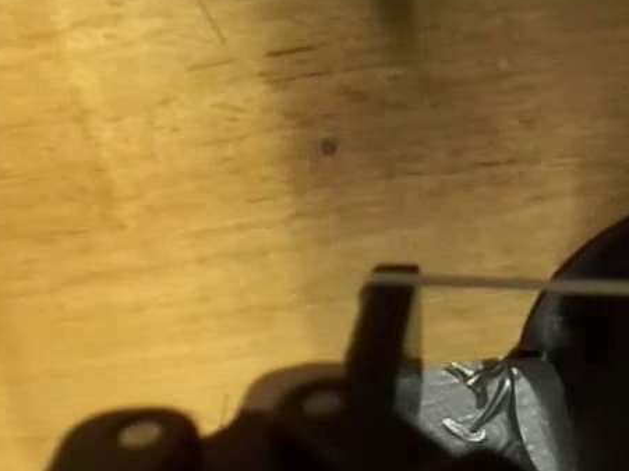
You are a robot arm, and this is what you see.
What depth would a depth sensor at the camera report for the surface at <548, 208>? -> 24.0 centimeters.
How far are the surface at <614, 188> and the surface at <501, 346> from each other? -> 5.1 centimeters.
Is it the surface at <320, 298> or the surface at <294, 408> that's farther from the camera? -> The surface at <320, 298>.
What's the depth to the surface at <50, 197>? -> 25.7 centimeters.
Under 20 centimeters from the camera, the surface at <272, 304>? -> No.
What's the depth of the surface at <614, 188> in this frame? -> 23.6 centimeters.
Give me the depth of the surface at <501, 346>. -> 25.9 centimeters.
